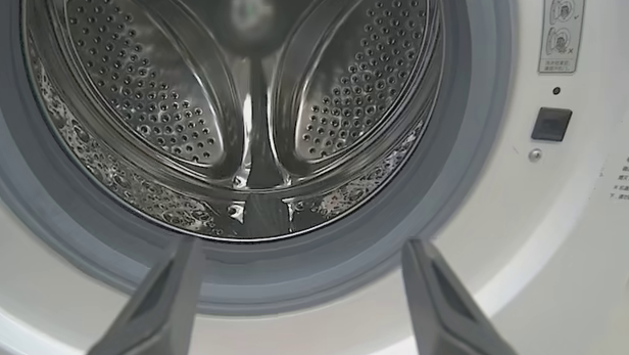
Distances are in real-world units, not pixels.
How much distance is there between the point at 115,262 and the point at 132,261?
0.035 ft

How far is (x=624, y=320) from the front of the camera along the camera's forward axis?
905mm

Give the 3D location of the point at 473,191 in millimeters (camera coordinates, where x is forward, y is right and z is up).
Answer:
(340, 108, -11)

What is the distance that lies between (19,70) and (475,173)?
0.30 metres

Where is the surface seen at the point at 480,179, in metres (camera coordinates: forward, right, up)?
(0.336, 0.111, -0.003)

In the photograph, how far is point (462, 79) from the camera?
31.1 centimetres

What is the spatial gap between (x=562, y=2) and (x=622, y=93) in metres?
0.07

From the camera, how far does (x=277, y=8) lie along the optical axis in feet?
1.99

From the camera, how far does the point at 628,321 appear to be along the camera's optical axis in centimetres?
90.6

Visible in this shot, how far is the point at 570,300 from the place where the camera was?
0.36m

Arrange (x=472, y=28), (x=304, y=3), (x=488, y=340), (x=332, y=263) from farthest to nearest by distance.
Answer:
(x=304, y=3), (x=332, y=263), (x=472, y=28), (x=488, y=340)

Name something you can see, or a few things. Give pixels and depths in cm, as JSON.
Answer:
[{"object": "drum", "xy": [239, 36], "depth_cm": 62.3}]

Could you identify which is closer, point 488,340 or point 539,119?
point 488,340

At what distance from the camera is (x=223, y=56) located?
0.63 metres

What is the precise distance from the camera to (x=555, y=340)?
38.1 cm

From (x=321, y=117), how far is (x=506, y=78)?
389 mm

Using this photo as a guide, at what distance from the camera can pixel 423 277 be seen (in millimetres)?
89

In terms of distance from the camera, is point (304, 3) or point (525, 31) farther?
point (304, 3)
